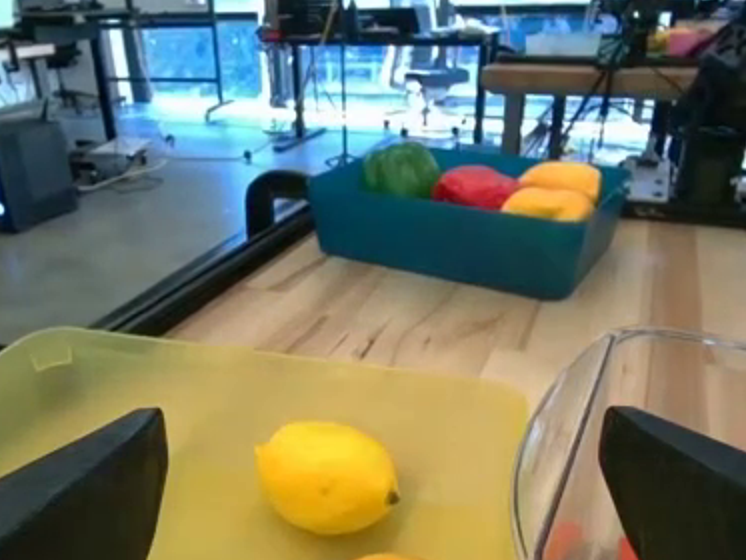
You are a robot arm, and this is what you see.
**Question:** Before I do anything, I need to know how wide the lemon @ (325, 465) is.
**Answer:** Approximately 5.9 cm.

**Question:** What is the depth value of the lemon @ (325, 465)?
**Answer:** The lemon @ (325, 465) sits about 27.5 cm away.

